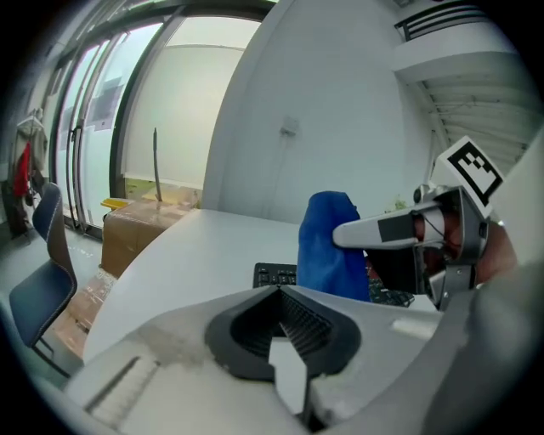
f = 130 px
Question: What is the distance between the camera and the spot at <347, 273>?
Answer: about 10.9 cm

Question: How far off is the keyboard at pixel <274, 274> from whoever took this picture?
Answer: about 23.6 cm

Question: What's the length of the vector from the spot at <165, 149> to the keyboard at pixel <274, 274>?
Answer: about 116.5 cm

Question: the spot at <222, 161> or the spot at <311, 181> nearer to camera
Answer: the spot at <222, 161>

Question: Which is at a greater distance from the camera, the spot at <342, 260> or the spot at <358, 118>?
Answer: the spot at <358, 118>

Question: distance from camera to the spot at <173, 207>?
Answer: about 56.9 cm

